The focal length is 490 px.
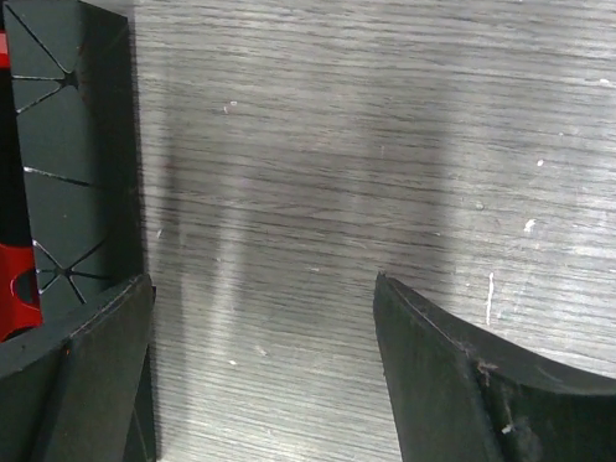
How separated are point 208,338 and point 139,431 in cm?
4.0

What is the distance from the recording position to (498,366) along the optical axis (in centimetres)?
8.1

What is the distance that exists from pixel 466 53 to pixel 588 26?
0.097 ft

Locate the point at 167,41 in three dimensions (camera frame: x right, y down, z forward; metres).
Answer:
(-0.042, -0.057, 0.143)

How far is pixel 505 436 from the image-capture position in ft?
0.231

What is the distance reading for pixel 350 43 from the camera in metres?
0.137

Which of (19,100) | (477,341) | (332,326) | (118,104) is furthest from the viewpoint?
(332,326)

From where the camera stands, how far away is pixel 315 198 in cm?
14.9

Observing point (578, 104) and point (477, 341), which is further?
point (578, 104)

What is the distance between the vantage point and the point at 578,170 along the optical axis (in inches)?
5.45

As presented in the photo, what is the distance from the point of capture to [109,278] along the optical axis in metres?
0.138

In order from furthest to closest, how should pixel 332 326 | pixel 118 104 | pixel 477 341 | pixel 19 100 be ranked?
pixel 332 326, pixel 118 104, pixel 19 100, pixel 477 341

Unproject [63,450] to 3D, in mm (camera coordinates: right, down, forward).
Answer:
(-44, 40, 84)

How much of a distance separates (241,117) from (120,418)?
9.0cm

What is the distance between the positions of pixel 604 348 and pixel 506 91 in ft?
0.266

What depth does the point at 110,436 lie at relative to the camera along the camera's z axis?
10.9cm

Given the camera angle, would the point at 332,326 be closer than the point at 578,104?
No

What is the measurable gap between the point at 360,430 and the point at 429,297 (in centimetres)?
5.3

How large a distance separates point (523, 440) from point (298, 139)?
102 millimetres

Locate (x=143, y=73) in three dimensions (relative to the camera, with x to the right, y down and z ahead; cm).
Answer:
(-5.1, -4.9, 14.6)

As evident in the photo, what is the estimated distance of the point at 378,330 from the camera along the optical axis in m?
0.147

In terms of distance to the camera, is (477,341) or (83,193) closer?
(477,341)

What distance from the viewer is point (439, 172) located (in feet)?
0.469
